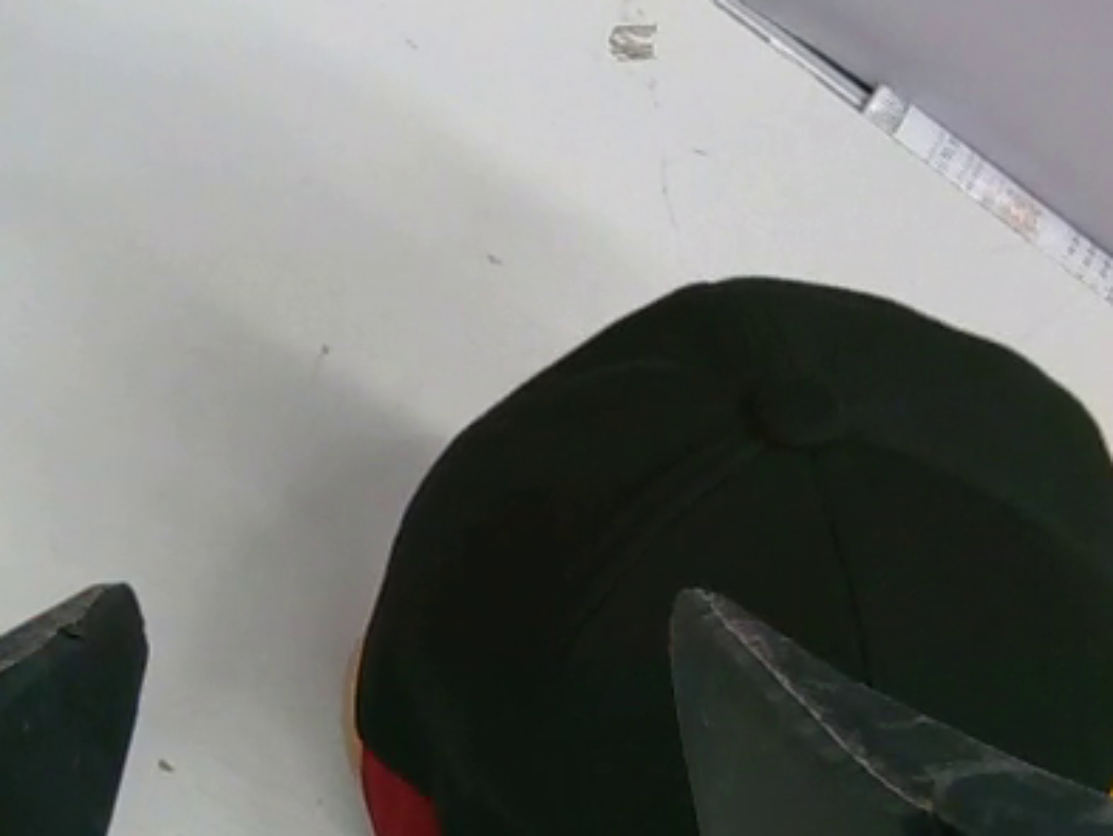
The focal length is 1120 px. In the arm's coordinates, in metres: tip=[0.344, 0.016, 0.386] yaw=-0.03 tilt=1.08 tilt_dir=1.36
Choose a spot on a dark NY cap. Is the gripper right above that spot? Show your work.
Dark NY cap: at (808, 452)
Spot straight below the gripper: (180, 661)
Offset right in the image ≈ 0.082 m
Offset up in the image ≈ 0.031 m
Image right, in the arm's axes = (cos(yaw), sin(yaw)) = (cos(-0.03), sin(-0.03)) = (1.000, -0.030)
Image up, in the arm's axes = (-sin(yaw), cos(yaw)) = (0.030, 1.000)
Move = offset right × image right + offset up × image up = 0.082 × (1.000, -0.030) + 0.031 × (0.030, 1.000) = (0.083, 0.029) m
New position = tip + move = (0.344, 0.016) + (0.083, 0.029) = (0.427, 0.045) m
Distance to move = √(0.083² + 0.029²) = 0.088 m
Lined up (within 0.02 m)? 0.088 ≥ 0.02, so no
